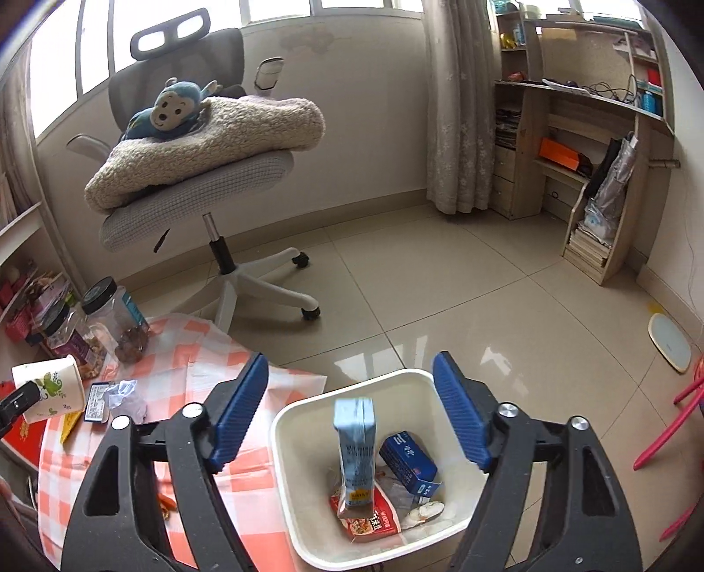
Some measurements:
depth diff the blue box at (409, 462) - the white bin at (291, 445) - 0.062 m.
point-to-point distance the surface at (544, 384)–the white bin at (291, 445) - 0.612 m.
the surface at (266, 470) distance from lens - 0.253 m.
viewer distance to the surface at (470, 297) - 0.816 m.
